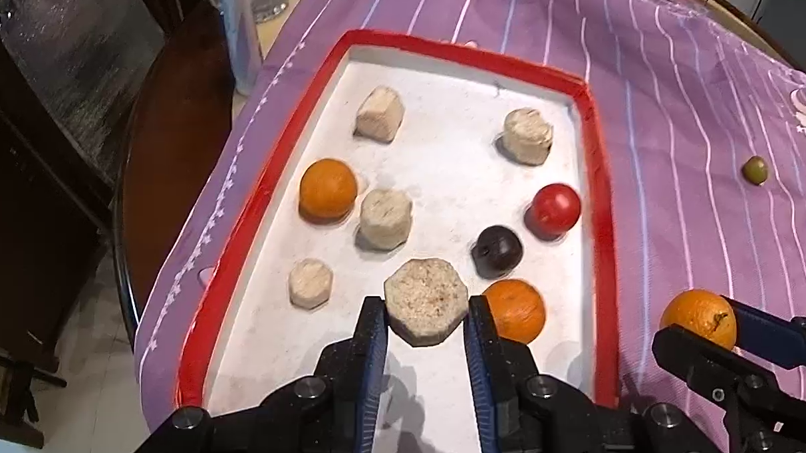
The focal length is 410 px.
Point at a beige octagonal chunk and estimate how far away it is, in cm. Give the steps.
Position in the image: (426, 303)
Opposite edges: (394, 331), (455, 270)
Apparent span = √((455 - 394)² + (331 - 270)²) = 86 px
Actual span ≈ 2.5 cm
Distance = focal length × actual span / apparent span = 410 × 2.5 / 86 = 11.9 cm
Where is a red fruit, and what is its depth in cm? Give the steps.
Position in the image: (556, 210)
Opposite edges: (535, 194), (570, 229)
Apparent span = √((570 - 535)² + (229 - 194)²) = 49 px
Actual span ≈ 3.0 cm
Distance = focal length × actual span / apparent span = 410 × 3.0 / 49 = 25.1 cm
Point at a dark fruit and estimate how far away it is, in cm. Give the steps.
Position in the image: (496, 251)
Opposite edges: (473, 261), (520, 241)
Apparent span = √((520 - 473)² + (261 - 241)²) = 51 px
Actual span ≈ 2.8 cm
Distance = focal length × actual span / apparent span = 410 × 2.8 / 51 = 22.5 cm
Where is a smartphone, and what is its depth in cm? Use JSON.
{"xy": [239, 20], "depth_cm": 27.2}
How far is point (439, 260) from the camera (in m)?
0.116
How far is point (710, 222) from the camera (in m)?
0.274
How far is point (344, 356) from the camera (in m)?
0.090
